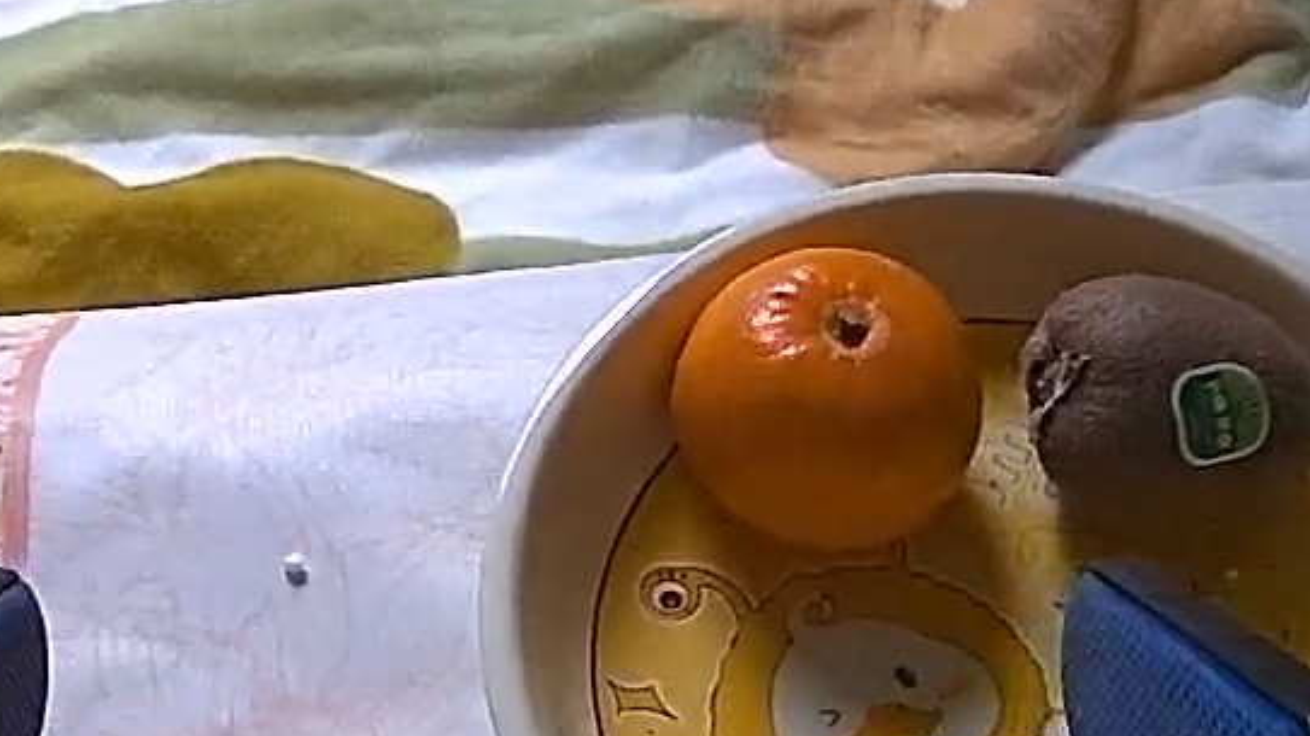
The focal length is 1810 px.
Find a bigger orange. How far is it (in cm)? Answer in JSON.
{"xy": [828, 396], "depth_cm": 31.5}
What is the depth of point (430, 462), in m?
0.364
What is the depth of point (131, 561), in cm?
34.9
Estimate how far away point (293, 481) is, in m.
0.361
